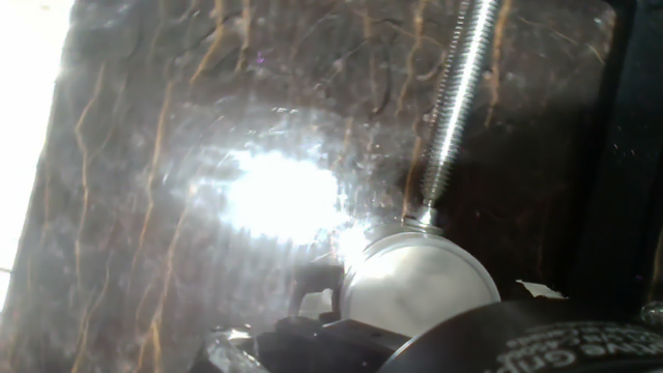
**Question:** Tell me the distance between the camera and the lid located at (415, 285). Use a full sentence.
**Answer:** The distance between the lens and the lid located at (415, 285) is 202 millimetres.

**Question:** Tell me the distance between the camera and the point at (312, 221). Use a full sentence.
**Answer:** The distance between the lens and the point at (312, 221) is 272 millimetres.

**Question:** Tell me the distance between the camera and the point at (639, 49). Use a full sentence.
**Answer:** The distance between the lens and the point at (639, 49) is 263 millimetres.

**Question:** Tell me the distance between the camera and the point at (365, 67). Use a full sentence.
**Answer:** The distance between the lens and the point at (365, 67) is 272 millimetres.

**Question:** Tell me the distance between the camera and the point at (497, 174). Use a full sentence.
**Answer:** The distance between the lens and the point at (497, 174) is 271 millimetres.

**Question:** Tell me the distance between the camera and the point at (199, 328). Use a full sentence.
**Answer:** The distance between the lens and the point at (199, 328) is 271 millimetres.

